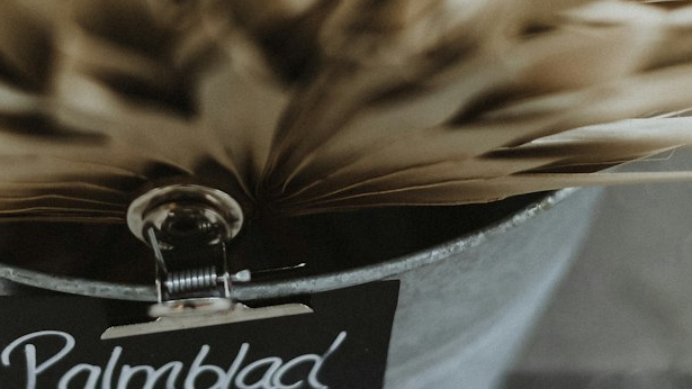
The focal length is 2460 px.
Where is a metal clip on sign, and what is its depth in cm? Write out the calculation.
Location: (192, 261)
Opposite edges: (167, 186), (214, 326)
Span in the image = √((214 - 167)² + (326 - 186)²) = 148 px
True span ≈ 4.3 cm
Distance from the camera = focal length · true span / span in the image = 2460 · 4.3 / 148 = 71.5 cm
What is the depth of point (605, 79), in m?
0.646
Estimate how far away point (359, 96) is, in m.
0.655
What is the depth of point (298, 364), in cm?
76.9
